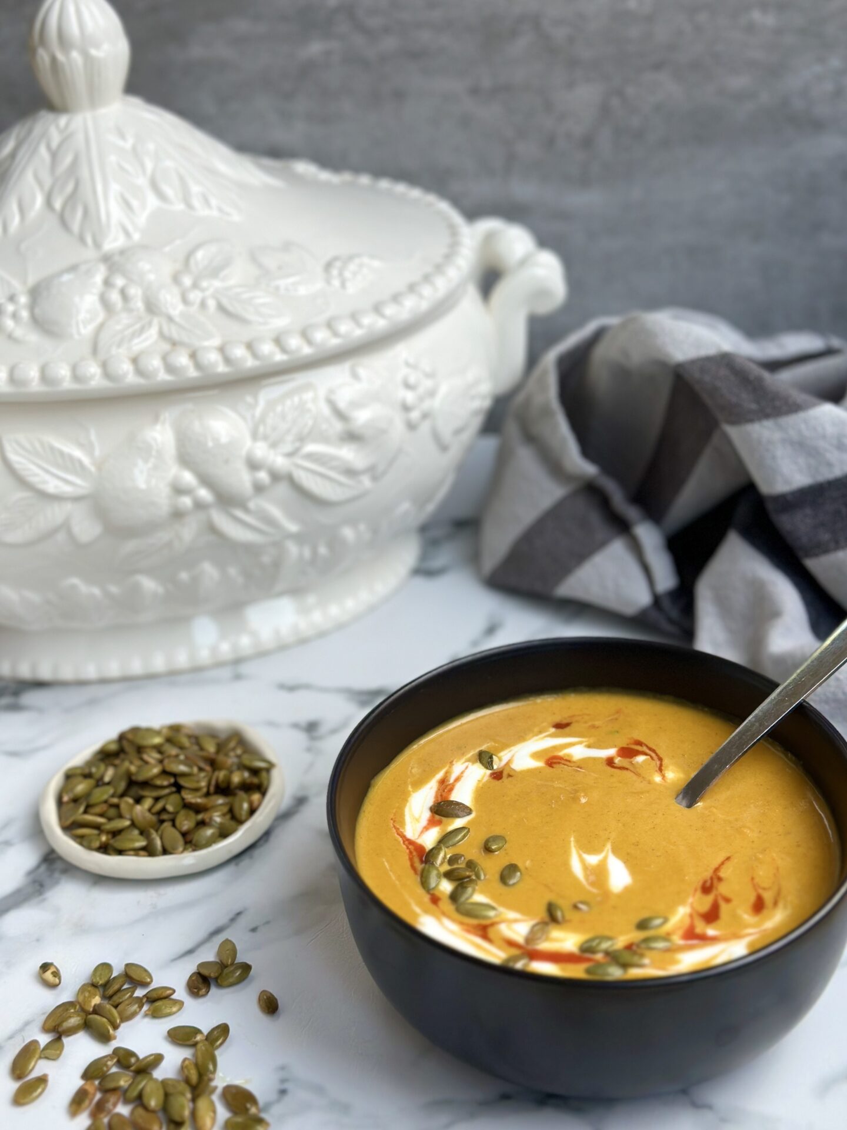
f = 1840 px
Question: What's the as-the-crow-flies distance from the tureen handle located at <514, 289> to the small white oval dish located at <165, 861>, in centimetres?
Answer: ~29.5 cm

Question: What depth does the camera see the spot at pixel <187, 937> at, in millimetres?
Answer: ~611 mm

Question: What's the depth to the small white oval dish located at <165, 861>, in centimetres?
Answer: ~62.6 cm

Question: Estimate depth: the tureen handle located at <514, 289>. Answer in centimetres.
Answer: ~78.1 cm

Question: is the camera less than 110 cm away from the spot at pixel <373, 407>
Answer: yes

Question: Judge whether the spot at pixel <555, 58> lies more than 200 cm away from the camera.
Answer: no

